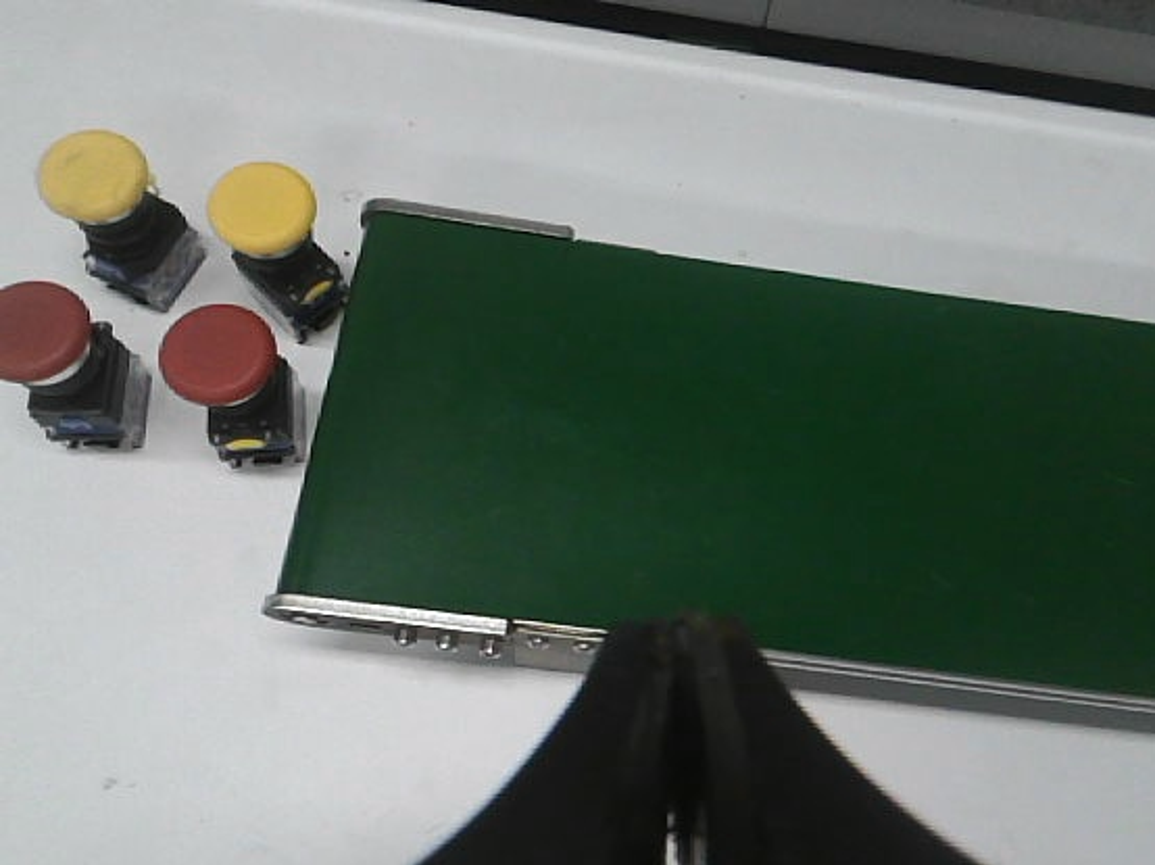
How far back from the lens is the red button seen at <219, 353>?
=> approximately 13.9 inches
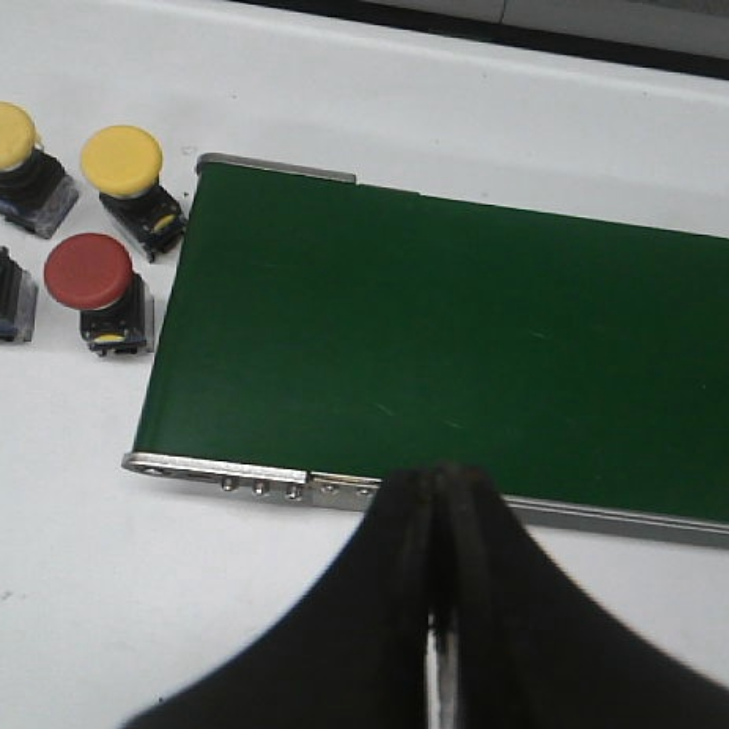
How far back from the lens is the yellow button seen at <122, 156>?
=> approximately 14.8 inches
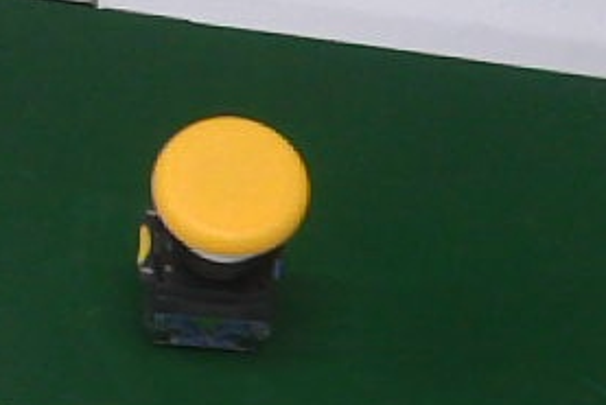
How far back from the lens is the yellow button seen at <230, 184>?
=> approximately 10.6 inches
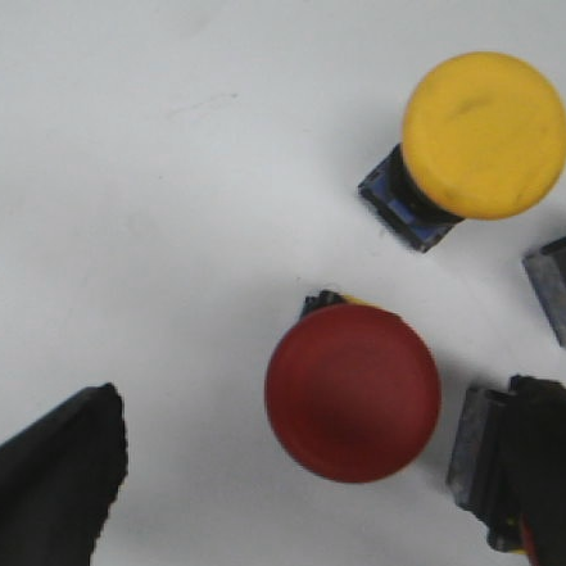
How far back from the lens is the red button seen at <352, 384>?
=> approximately 5.4 inches
